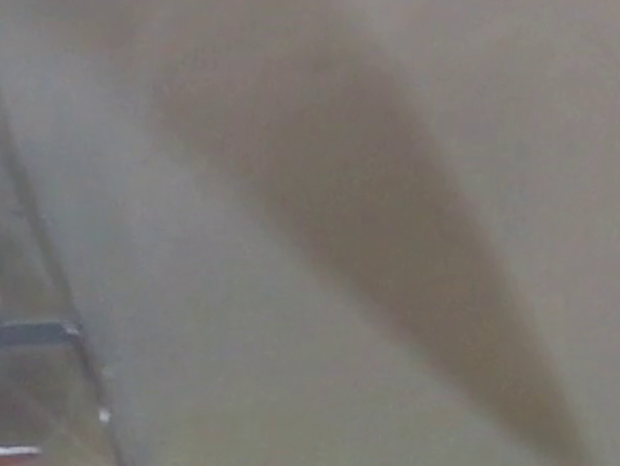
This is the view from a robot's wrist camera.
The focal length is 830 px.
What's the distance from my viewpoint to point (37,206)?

96 mm

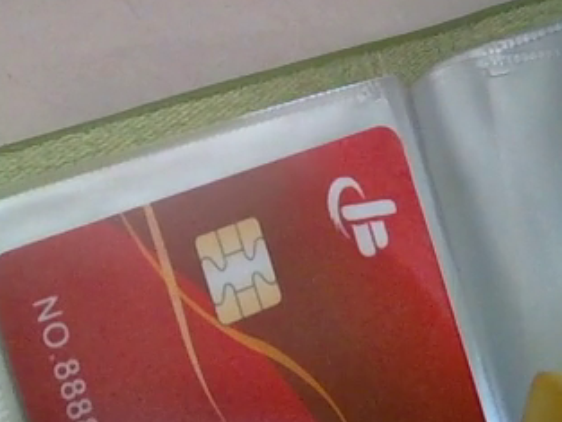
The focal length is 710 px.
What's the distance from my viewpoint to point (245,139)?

84 mm

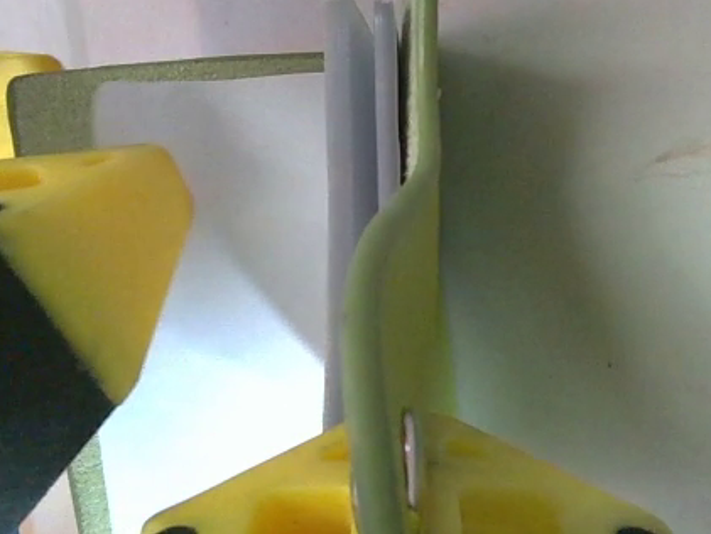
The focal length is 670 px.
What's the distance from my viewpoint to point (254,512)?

71 mm

